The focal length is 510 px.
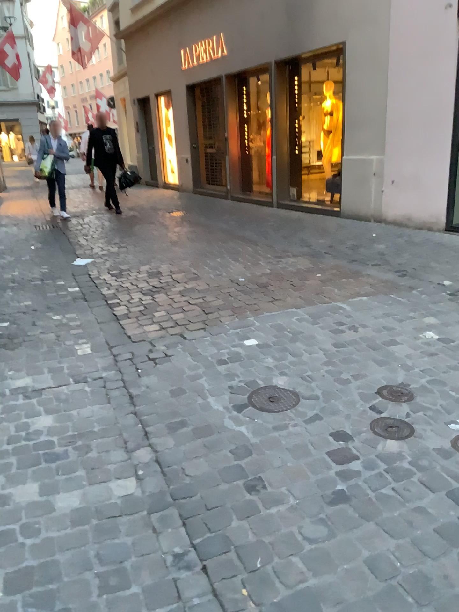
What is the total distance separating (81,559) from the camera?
1.61m

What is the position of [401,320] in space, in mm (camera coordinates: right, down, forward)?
(1153, 140, 3391)

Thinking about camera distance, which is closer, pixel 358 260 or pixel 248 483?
pixel 248 483

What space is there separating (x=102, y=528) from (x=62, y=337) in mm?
1924

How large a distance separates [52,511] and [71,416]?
67 cm

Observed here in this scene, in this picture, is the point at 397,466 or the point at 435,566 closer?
the point at 435,566

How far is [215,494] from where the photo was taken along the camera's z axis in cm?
186

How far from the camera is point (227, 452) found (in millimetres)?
2109

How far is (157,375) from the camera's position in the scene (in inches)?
112

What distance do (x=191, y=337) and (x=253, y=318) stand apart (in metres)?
0.51

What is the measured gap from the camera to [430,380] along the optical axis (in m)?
2.57

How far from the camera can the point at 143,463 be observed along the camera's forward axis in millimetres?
2070

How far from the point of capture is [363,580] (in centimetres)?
148

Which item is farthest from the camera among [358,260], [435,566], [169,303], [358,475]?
[358,260]

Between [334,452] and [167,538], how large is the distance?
0.75m

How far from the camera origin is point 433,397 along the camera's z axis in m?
2.41

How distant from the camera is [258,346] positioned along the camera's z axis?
3109 millimetres

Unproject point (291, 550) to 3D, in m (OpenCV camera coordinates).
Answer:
(0.20, 0.79, 1.61)

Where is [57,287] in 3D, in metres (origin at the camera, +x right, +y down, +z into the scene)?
(-1.58, -0.11, 4.70)

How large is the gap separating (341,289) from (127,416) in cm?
228

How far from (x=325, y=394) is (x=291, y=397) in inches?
6.5

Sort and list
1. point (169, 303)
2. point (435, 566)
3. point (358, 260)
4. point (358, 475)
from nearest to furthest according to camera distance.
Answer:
point (435, 566), point (358, 475), point (169, 303), point (358, 260)
